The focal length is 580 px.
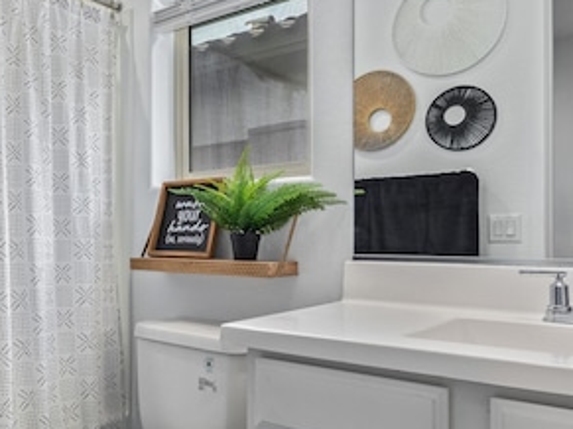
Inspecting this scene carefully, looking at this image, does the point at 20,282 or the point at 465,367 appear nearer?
the point at 465,367

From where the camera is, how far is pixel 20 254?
1.58 meters

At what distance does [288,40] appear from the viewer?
176 cm

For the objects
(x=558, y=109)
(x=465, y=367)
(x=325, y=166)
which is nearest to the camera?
(x=465, y=367)

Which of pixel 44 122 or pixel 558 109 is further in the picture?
pixel 44 122

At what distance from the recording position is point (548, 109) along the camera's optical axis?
1.35 metres

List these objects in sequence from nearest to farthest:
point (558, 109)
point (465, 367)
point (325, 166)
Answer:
point (465, 367) < point (558, 109) < point (325, 166)

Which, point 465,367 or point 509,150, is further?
point 509,150

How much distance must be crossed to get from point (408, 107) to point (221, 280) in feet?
2.32

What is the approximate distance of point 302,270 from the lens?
1.61 metres

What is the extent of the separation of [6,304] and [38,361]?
8.3 inches

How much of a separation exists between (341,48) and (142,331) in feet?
3.15

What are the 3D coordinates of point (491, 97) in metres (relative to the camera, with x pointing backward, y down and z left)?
(-1.41, -0.26, -0.43)

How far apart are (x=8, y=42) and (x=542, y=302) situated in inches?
59.2

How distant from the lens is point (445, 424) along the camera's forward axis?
2.91 feet

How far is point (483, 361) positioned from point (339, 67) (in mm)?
943

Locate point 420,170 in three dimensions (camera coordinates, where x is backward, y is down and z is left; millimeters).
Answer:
(-1462, -103, -300)

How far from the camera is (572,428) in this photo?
2.66 feet

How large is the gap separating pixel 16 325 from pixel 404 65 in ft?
4.13

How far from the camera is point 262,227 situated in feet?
5.13

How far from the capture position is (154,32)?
1.91 meters

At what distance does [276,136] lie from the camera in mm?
1780

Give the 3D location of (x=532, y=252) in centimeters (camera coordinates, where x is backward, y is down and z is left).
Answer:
(-135, 8, -50)
